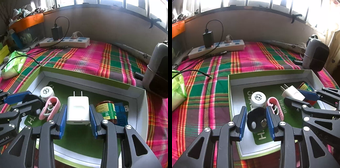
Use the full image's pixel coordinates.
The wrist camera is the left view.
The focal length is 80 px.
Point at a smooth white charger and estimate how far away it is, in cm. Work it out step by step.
Position in the image: (78, 109)
Opposite edges: (67, 107), (89, 108)
Span in pixels = √((89 - 67)² + (108 - 107)²) = 22 px
Real span ≈ 3.1 cm
Distance from the camera = focal length × real span / span in pixels = 80 × 3.1 / 22 = 11.3 cm
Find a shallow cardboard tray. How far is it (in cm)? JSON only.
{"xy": [141, 109], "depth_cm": 11.1}
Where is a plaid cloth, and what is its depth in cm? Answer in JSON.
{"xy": [85, 60], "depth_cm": 23.7}
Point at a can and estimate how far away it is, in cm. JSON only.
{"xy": [106, 109], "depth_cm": 10.4}
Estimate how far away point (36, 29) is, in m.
0.39
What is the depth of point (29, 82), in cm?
15.5
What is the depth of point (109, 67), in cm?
21.5
